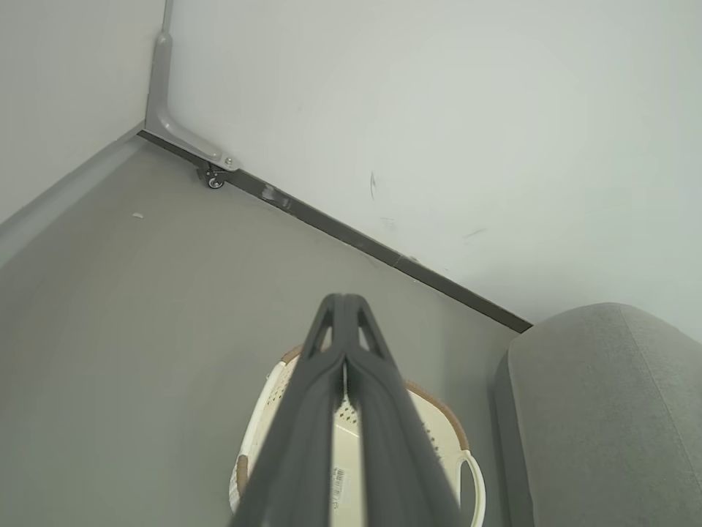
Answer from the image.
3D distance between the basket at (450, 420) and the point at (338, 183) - 55.1 cm
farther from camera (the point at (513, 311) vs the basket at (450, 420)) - the point at (513, 311)
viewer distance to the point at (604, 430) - 50.6 cm
